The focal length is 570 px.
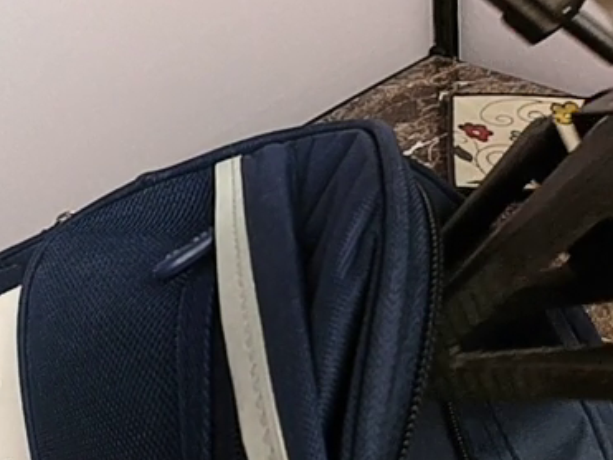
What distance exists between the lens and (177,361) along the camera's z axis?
6.48 inches

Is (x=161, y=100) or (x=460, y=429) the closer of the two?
(x=460, y=429)

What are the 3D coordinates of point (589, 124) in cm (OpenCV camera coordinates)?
(7.5, -2.9, 13.7)

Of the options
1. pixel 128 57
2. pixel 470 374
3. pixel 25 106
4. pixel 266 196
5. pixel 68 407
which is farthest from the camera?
pixel 128 57

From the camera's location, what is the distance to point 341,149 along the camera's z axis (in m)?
0.158

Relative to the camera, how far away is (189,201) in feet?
0.625

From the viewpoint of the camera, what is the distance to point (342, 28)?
747 millimetres

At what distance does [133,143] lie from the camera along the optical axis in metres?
0.597

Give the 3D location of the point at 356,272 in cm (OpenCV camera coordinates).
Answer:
(1.0, 0.9, 11.7)

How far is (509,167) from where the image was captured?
0.566ft

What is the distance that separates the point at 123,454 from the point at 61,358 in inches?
1.71

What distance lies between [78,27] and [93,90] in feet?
0.222

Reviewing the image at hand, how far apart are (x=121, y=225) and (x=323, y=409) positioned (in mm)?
125

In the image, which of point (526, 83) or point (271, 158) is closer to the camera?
point (271, 158)

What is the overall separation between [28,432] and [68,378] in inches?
1.04

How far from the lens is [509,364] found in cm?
12.3

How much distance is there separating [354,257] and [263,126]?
616mm

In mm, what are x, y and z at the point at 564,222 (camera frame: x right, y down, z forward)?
(52, -2, 106)

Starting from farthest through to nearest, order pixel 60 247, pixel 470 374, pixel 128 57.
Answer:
pixel 128 57
pixel 60 247
pixel 470 374

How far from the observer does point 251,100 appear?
0.689 m

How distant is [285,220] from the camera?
0.458 ft

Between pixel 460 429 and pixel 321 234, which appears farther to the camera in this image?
pixel 460 429

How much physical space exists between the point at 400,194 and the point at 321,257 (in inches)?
0.88
